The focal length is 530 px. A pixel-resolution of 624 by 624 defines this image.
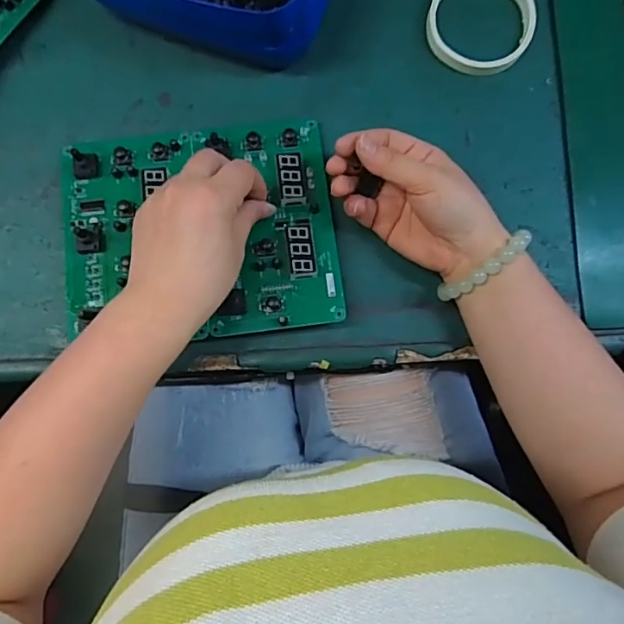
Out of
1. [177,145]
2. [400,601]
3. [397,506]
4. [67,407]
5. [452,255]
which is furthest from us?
[177,145]

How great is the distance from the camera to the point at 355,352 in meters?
0.41

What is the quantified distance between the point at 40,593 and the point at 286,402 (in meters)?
0.25

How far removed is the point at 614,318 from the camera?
41.3 cm

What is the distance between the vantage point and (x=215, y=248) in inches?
12.88

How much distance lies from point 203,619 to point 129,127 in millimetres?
361

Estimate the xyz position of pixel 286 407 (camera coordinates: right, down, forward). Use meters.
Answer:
(-0.024, 0.092, 0.510)

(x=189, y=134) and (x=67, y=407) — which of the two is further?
(x=189, y=134)

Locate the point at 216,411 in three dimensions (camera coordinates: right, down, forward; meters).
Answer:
(-0.083, 0.087, 0.464)

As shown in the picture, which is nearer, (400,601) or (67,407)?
(400,601)

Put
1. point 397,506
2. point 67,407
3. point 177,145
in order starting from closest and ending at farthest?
point 397,506 → point 67,407 → point 177,145

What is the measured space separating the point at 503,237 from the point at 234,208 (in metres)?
0.19

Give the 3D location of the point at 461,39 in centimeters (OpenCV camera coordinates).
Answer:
(12.4, -22.5, 43.4)

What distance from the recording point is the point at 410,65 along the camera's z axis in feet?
1.45

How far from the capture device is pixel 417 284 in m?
0.41

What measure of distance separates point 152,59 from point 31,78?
0.10 metres

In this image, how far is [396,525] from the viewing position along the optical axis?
0.24m

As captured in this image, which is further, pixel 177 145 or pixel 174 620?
pixel 177 145

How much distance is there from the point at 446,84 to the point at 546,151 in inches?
3.93

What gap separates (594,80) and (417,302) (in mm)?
239

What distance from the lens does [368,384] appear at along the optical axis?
1.557 feet

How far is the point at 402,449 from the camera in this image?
472 mm

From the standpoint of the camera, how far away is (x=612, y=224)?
0.42 metres
